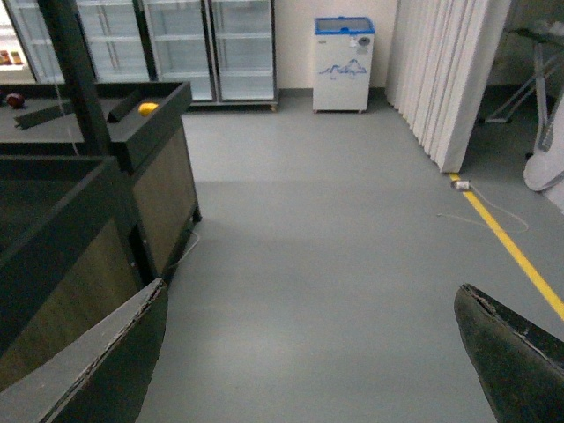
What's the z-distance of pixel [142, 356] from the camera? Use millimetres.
84 millimetres
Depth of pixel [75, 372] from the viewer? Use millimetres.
65 millimetres
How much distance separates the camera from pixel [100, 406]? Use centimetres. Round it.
7 centimetres
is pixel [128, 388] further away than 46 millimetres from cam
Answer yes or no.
yes
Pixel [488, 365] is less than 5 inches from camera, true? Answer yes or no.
yes
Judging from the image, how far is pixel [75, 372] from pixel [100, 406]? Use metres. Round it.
0.01 metres
